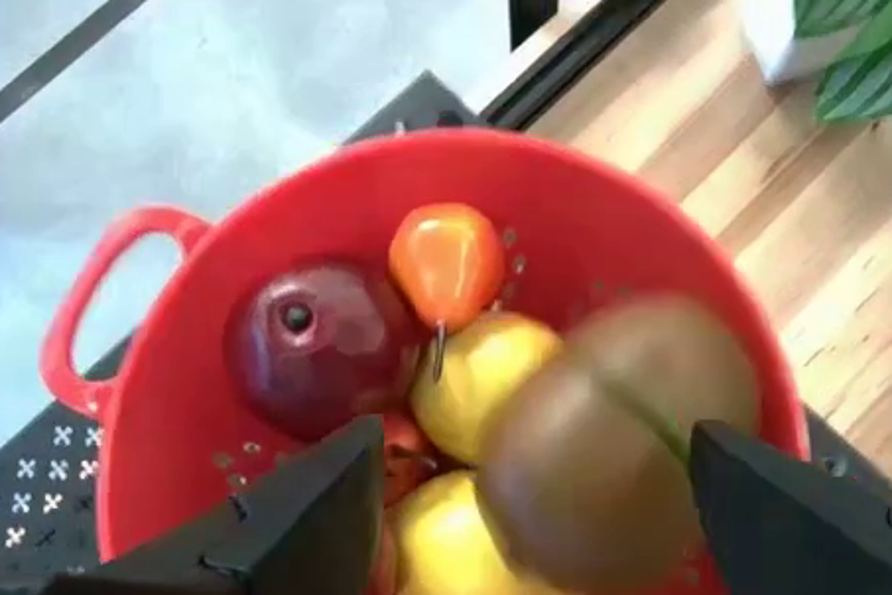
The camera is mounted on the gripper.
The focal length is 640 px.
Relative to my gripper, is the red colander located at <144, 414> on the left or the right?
left
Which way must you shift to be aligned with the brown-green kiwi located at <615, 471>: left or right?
right
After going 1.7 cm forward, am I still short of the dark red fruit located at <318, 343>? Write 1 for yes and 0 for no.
1
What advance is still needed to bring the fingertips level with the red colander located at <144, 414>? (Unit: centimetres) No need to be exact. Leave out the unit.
4
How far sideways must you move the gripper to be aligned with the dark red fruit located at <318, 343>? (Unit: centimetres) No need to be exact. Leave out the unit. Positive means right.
-5
